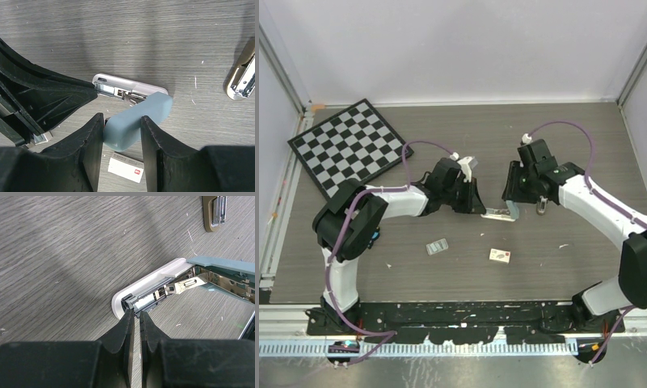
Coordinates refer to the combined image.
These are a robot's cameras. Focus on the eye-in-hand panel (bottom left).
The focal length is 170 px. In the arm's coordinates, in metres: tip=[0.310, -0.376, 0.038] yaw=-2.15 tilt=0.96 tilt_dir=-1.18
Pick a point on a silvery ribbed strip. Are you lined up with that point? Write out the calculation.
Silvery ribbed strip: pixel (148, 301)
Spot straight below the gripper: (122, 309)
Gap right in the image: about 0.012 m
Gap up in the image: about 0.010 m
Image right, in the arm's axes = (cos(yaw), sin(yaw)) = (cos(-2.15), sin(-2.15)) = (-0.547, -0.837)
Image up, in the arm's axes = (-sin(yaw), cos(yaw)) = (0.837, -0.547)
Move = gap right * image right + gap up * image up = 0.012 * (-0.547, -0.837) + 0.010 * (0.837, -0.547) = (0.002, -0.016) m
Goal = tip + move = (0.310, -0.376) + (0.002, -0.016) = (0.312, -0.392) m
Distance to move = sqrt(0.002^2 + (-0.016)^2) = 0.016 m
Lined up (within 0.02 m)? 0.016 < 0.02, so yes
